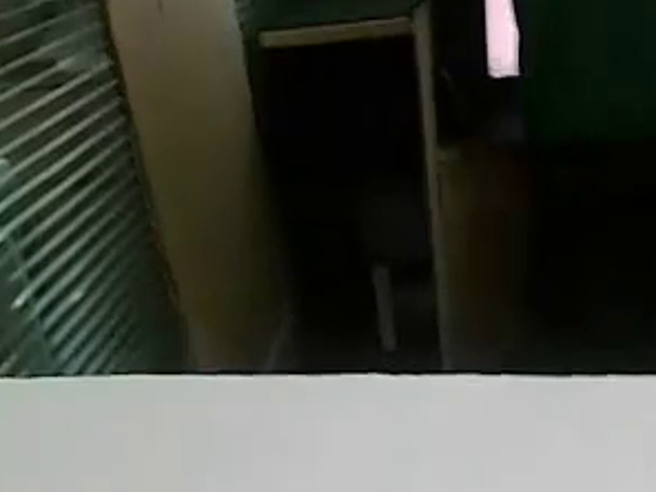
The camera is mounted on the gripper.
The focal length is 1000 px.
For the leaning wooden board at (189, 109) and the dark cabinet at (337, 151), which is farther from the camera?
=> the dark cabinet
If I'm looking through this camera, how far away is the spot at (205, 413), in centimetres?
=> 49.1 cm
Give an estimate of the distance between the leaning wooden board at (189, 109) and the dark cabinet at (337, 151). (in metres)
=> 0.518 m
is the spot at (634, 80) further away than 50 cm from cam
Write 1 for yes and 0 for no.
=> 1
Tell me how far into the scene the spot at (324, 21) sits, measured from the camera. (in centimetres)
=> 149.7 cm
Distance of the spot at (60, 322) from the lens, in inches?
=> 35.1 in
